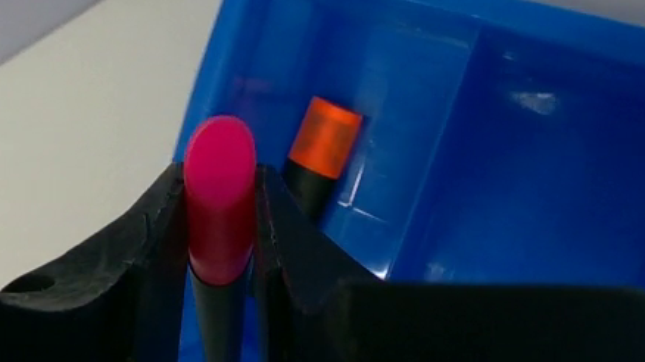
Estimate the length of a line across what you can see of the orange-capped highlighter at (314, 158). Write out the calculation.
Physical size ~ 2.7 cm
Edge pixels: (290, 148), (343, 170)
Size in pixels = sqrt((343 - 290)**2 + (170 - 148)**2) = 57 px
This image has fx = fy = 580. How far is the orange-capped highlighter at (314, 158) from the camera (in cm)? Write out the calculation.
Distance from the camera = focal length * physical size / size in pixels = 580 * 2.7 / 57 = 27.5 cm
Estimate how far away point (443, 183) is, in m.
0.253
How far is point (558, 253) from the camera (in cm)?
23.5
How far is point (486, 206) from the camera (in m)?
0.249
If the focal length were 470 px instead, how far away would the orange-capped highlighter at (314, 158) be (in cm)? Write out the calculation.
Distance from the camera = focal length * physical size / size in pixels = 470 * 2.7 / 57 = 22.3 cm
